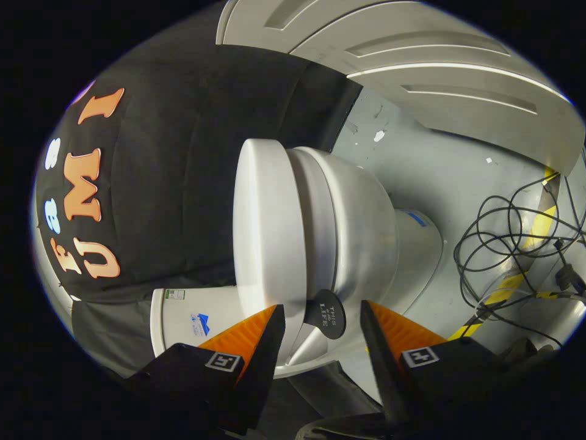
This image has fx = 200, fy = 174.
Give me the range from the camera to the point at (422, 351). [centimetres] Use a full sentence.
The point at (422, 351) lies at roughly 5.2 cm from the camera.
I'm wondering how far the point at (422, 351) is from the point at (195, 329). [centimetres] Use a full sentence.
The actual distance between the point at (195, 329) and the point at (422, 351) is close to 56.4 cm.
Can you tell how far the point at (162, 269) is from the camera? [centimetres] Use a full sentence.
The range from the camera to the point at (162, 269) is 100.7 cm.
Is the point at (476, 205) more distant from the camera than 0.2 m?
yep
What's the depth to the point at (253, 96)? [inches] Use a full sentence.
The point at (253, 96) sits 26.8 in from the camera.
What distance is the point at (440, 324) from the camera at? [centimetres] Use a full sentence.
The camera is separated from the point at (440, 324) by 26.8 cm.
